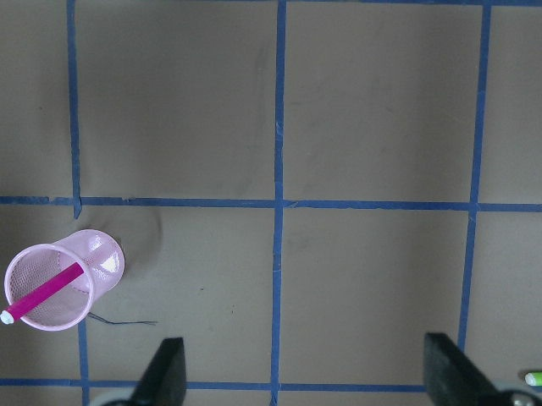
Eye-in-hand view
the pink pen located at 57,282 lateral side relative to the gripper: Left
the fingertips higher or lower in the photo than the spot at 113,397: Higher
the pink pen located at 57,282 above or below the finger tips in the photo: Above
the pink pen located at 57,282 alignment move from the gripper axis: Left: 23.9 cm, then down: 5.4 cm
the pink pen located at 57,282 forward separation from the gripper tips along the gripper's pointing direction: 24.7 cm
